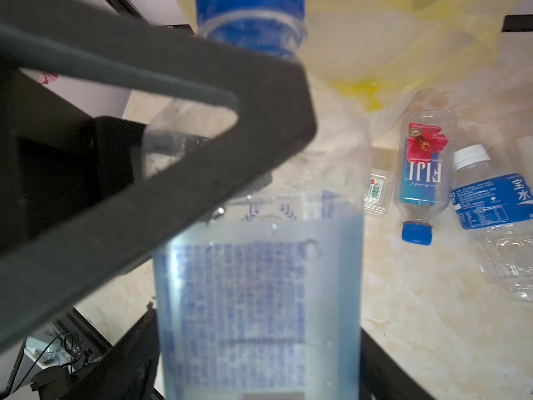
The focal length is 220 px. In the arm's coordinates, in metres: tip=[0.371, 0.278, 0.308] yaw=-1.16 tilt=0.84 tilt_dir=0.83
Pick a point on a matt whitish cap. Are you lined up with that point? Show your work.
Matt whitish cap: at (470, 154)
Spot straight below the gripper: (240, 318)
Offset right in the picture: about 0.194 m
Offset up in the picture: about 0.133 m
Picture right, in the arm's axes = (cos(yaw), sin(yaw)) = (cos(-1.16), sin(-1.16)) = (0.399, -0.917)
Picture up, in the arm's axes = (-sin(yaw), cos(yaw)) = (0.917, 0.399)
Move = offset right * picture right + offset up * picture up = 0.194 * (0.399, -0.917) + 0.133 * (0.917, 0.399) = (0.199, -0.125) m
New position = tip + move = (0.371, 0.278) + (0.199, -0.125) = (0.570, 0.153) m
Distance to move = sqrt(0.199^2 + (-0.125)^2) = 0.235 m
Lined up (within 0.02 m)? 0.235 >= 0.02, so no
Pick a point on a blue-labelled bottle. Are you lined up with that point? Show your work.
Blue-labelled bottle: at (428, 128)
Spot straight below the gripper: (240, 318)
Offset right in the picture: about 0.159 m
Offset up in the picture: about 0.170 m
Picture right, in the arm's axes = (cos(yaw), sin(yaw)) = (cos(-1.16), sin(-1.16)) = (0.399, -0.917)
Picture up, in the arm's axes = (-sin(yaw), cos(yaw)) = (0.917, 0.399)
Move = offset right * picture right + offset up * picture up = 0.159 * (0.399, -0.917) + 0.170 * (0.917, 0.399) = (0.219, -0.078) m
New position = tip + move = (0.371, 0.278) + (0.219, -0.078) = (0.590, 0.200) m
Distance to move = sqrt(0.219^2 + (-0.078)^2) = 0.232 m
Lined up (within 0.02 m)? 0.232 >= 0.02, so no
